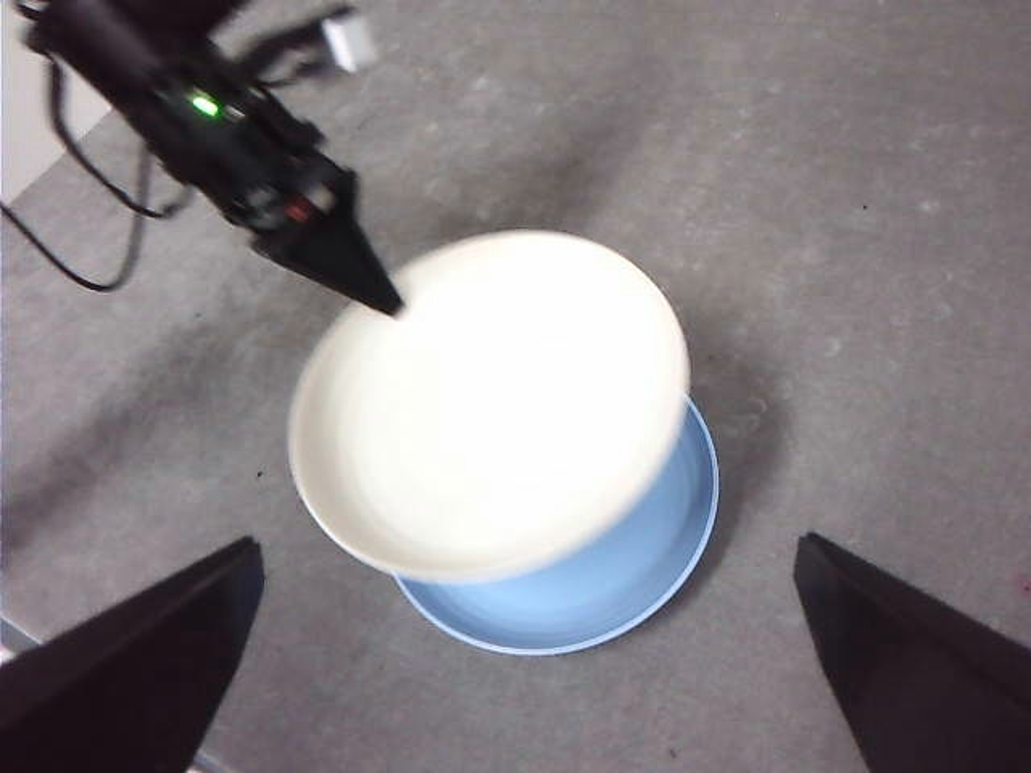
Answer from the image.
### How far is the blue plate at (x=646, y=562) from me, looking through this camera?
40.4 cm

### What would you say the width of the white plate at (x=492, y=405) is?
19.5 cm

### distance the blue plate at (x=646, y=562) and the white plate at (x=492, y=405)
12.5 cm

